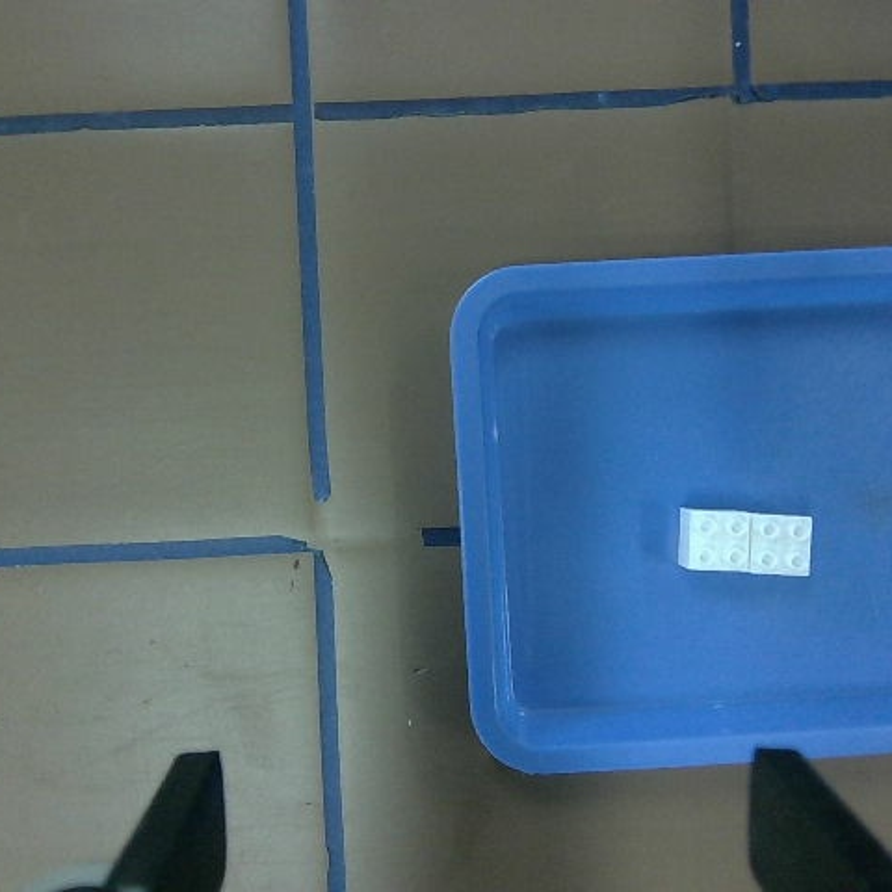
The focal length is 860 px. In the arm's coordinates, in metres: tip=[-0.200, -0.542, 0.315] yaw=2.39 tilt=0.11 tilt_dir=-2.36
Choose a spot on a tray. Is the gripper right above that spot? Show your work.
Tray: at (467, 539)
Where the gripper would land: (445, 555)
Gap right in the picture ≈ 0.011 m
Gap up in the picture ≈ 0.012 m
Picture right, in the arm's axes = (cos(yaw), sin(yaw)) = (cos(2.39), sin(2.39)) = (-0.731, 0.683)
Picture up, in the arm's axes = (-sin(yaw), cos(yaw)) = (-0.683, -0.731)
Move = gap right × picture right + gap up × picture up = 0.011 × (-0.731, 0.683) + 0.012 × (-0.683, -0.731) = (-0.016, -0.001) m
Target = tip + move = (-0.200, -0.542) + (-0.016, -0.001) = (-0.216, -0.543) m
Distance to move = √((-0.016)² + (-0.001)²) = 0.016 m
Lined up (within 0.02 m)? 0.016 < 0.02, so yes
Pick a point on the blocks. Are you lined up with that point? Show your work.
Blocks: at (746, 539)
Where the gripper would land: (445, 555)
Gap right in the picture ≈ 0.161 m
Gap up in the picture ≈ 0.009 m
Picture right, in the arm's axes = (cos(yaw), sin(yaw)) = (cos(2.39), sin(2.39)) = (-0.731, 0.683)
Picture up, in the arm's axes = (-sin(yaw), cos(yaw)) = (-0.683, -0.731)
Move = gap right × picture right + gap up × picture up = 0.161 × (-0.731, 0.683) + 0.009 × (-0.683, -0.731) = (-0.124, 0.103) m
Target = tip + move = (-0.200, -0.542) + (-0.124, 0.103) = (-0.324, -0.439) m
Distance to move = √((-0.124)² + 0.103²) = 0.161 m
Lined up (within 0.02 m)? 0.161 ≥ 0.02, so no
